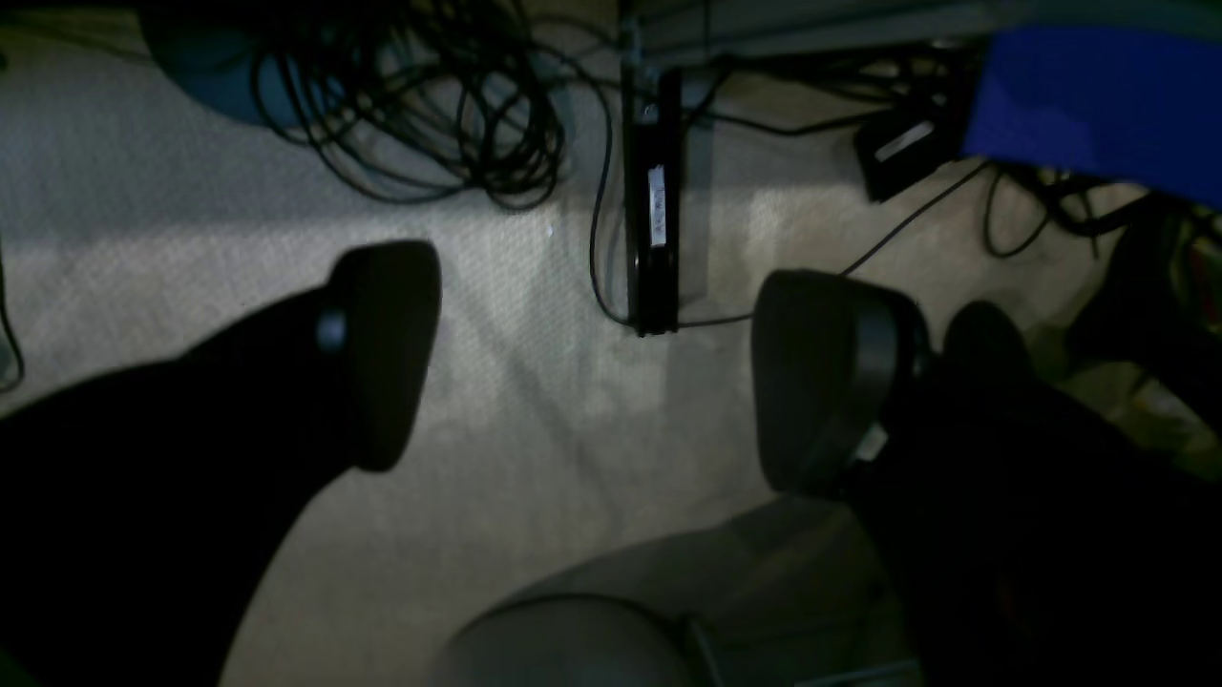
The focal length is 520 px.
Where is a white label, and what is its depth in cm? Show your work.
Pixel: (922, 130)
Endpoints: (877, 157), (931, 124)
Size in the image = √((931 - 877)² + (157 - 124)²) = 63 px
Physical size ≈ 9.6 cm
Depth = focal length · physical size / size in the image = 520 · 9.6 / 63 = 79.2 cm
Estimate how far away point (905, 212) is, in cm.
90.4
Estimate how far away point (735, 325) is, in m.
0.93
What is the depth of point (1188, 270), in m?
1.04
